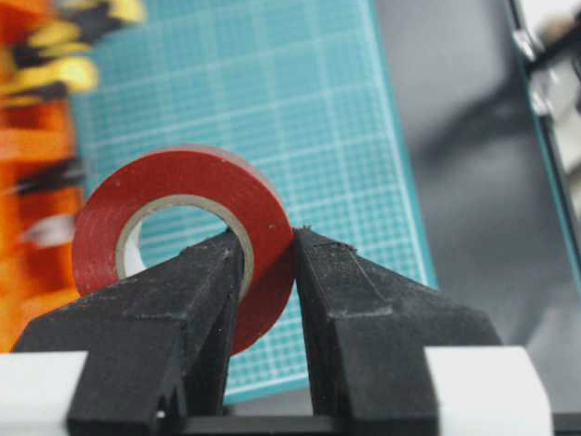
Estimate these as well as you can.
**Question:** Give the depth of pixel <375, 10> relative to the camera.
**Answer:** Looks like 0.561 m.

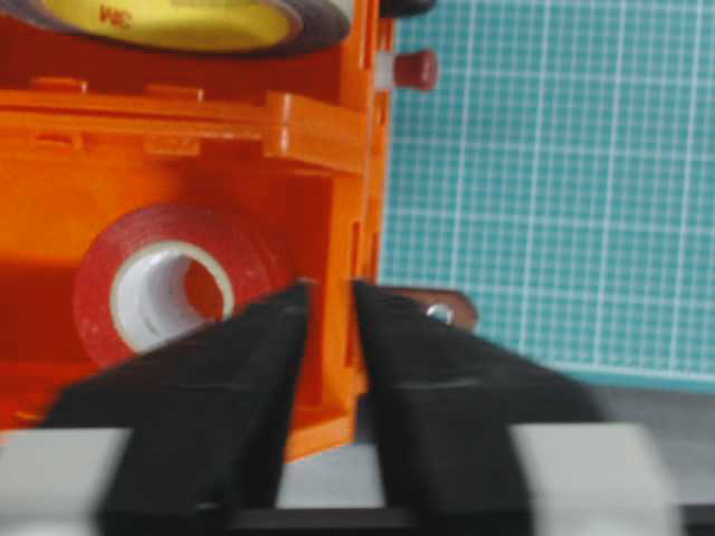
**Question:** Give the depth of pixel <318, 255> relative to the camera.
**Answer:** Looks like 0.273 m.

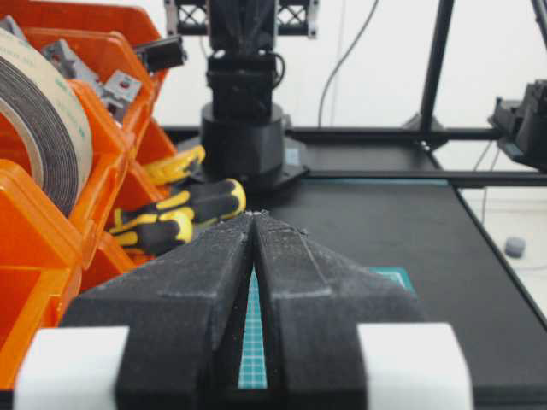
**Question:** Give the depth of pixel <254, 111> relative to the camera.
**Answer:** Looks like 0.795 m.

